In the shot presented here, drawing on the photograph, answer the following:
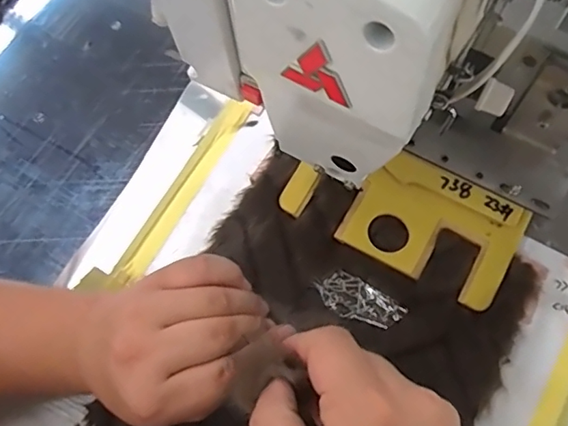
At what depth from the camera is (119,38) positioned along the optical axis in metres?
0.520

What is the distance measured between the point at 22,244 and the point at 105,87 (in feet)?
0.536

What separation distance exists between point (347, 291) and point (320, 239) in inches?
1.79

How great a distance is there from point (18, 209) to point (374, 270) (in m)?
0.310

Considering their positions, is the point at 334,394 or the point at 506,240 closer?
the point at 334,394

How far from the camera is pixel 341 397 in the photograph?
222 millimetres

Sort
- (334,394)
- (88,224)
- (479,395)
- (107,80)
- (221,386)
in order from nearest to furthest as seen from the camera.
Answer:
1. (334,394)
2. (221,386)
3. (479,395)
4. (88,224)
5. (107,80)

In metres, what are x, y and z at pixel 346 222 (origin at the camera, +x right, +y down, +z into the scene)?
(0.050, 0.007, 0.423)

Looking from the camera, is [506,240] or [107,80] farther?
[107,80]

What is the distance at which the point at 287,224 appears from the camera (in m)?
0.426

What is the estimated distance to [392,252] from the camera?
414 mm

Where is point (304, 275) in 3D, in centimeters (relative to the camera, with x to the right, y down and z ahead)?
(1.6, 4.9, 41.3)

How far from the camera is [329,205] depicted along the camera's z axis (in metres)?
0.429

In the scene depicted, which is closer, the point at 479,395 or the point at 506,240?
the point at 479,395

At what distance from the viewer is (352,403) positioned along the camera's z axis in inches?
8.59

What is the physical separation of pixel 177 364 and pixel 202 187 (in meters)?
0.213

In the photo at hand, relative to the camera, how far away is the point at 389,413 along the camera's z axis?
0.210 meters

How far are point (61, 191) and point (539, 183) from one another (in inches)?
15.79

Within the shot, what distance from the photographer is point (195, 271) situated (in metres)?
0.289

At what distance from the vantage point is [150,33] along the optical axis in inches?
20.15

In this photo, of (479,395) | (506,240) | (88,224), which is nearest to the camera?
(479,395)

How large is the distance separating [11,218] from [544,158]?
450 mm

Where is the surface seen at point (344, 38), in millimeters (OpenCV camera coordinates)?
(26, -74, 223)
